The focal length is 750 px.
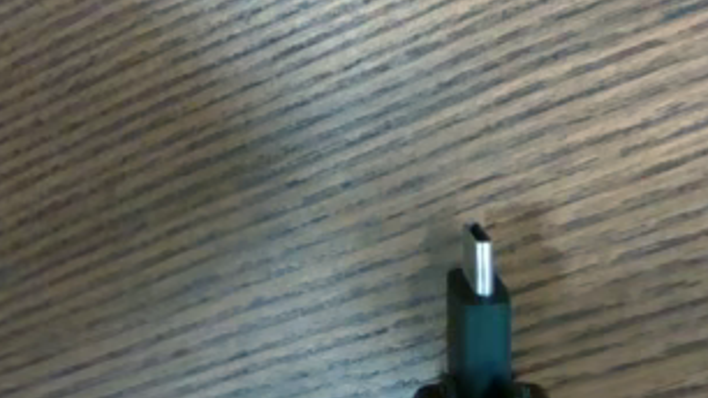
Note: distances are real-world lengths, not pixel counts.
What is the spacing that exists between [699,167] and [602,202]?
0.01m

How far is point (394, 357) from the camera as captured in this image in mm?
104

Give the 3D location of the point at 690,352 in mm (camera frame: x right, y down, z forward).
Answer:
(42, 20, 90)

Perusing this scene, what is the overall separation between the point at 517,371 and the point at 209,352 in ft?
0.14

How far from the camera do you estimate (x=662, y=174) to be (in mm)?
86

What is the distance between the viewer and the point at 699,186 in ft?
0.28

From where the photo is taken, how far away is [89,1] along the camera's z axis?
0.11 m

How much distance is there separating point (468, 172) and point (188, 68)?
0.133 ft

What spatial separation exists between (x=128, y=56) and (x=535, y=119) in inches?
2.22

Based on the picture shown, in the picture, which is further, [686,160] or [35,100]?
[35,100]

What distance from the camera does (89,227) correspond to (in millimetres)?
116

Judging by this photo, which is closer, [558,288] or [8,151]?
[558,288]

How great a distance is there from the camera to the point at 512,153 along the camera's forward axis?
3.64 inches

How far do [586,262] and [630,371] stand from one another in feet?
0.05

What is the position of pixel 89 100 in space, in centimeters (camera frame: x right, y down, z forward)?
(-3.6, -1.4, 11.2)

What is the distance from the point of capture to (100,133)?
0.11 meters

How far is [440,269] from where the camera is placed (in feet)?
0.33

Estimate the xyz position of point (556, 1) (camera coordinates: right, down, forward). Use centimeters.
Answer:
(2.4, -2.4, 8.6)

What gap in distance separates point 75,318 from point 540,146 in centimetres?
7.4

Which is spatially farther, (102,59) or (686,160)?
(102,59)

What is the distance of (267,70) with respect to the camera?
102 millimetres
